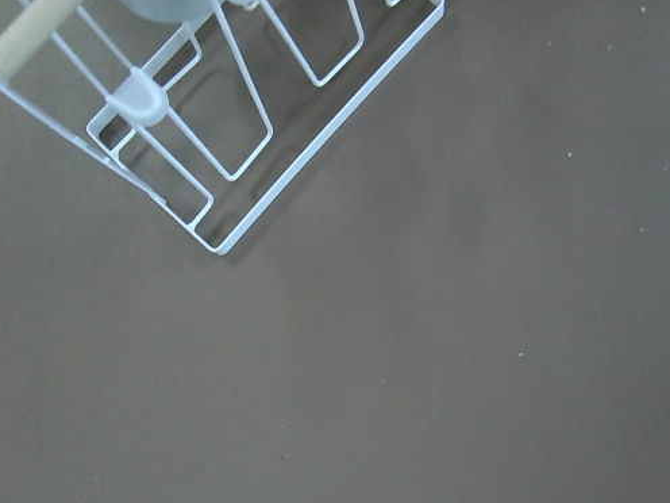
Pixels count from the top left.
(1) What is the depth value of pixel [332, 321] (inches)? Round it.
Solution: 16 in
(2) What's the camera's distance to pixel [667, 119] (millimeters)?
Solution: 400 mm
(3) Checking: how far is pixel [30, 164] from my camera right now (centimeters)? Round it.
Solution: 46 cm
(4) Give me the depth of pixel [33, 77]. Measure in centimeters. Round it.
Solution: 47 cm
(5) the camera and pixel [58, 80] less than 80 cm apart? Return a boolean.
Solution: true
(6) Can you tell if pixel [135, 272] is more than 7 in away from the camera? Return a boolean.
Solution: true
